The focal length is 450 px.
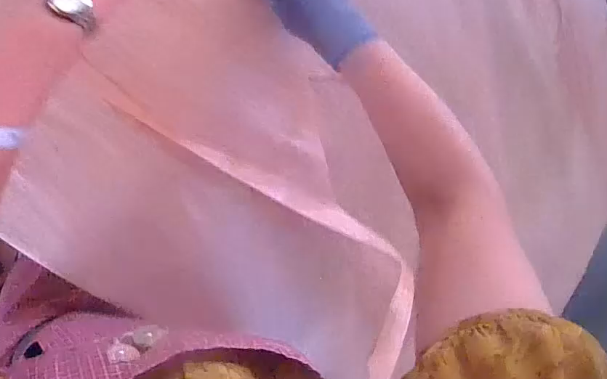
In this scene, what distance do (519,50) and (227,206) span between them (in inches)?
24.58

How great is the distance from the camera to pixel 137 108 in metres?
0.445

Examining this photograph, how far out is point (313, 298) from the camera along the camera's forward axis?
669mm

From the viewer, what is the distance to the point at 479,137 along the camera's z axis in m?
0.754

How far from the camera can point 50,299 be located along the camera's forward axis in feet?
1.833

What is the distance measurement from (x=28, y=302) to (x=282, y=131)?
17.12 inches

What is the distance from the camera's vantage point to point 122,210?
0.486 metres

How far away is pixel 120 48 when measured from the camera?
41.4 centimetres

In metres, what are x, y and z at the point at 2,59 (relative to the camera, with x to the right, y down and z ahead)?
(-0.292, -0.119, 0.351)

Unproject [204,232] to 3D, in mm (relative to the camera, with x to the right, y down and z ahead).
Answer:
(-121, 55, 552)

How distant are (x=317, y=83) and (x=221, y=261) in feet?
0.862

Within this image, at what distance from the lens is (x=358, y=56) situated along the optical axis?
403mm

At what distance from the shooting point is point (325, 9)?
43.8 cm

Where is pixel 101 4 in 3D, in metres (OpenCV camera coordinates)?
(-0.201, -0.184, 0.388)

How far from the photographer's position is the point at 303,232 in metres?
0.609
